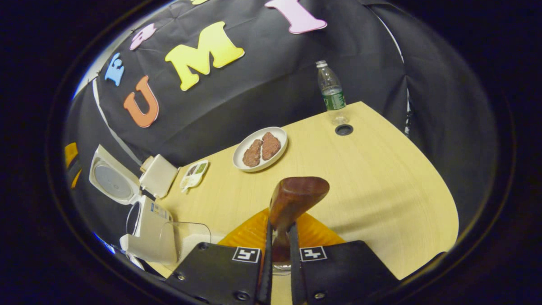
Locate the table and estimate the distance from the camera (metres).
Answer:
[372,180], 0.217 metres

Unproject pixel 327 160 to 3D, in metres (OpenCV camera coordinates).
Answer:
(0.129, 0.021, 0.313)

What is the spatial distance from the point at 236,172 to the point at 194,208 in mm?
206

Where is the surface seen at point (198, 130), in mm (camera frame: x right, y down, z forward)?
(-360, -125, 643)

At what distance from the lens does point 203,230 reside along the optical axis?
30.2cm

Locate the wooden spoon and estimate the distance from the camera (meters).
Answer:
[292,203], 0.077 meters

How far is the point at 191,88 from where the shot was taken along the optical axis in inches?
20.75

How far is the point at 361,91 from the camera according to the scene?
1.603ft

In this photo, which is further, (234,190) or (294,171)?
(234,190)

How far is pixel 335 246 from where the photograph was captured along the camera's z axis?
6.4 cm

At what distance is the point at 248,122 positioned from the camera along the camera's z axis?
2.036 feet

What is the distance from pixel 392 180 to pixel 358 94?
19.43 inches

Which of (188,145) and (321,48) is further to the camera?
(188,145)

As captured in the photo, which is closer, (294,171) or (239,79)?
(294,171)

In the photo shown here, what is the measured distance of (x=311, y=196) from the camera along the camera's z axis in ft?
0.234

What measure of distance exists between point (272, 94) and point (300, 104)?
12.6cm

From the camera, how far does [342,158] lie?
29.5 cm

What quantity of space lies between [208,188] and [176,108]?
1.587ft

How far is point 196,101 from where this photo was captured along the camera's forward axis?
1.846ft
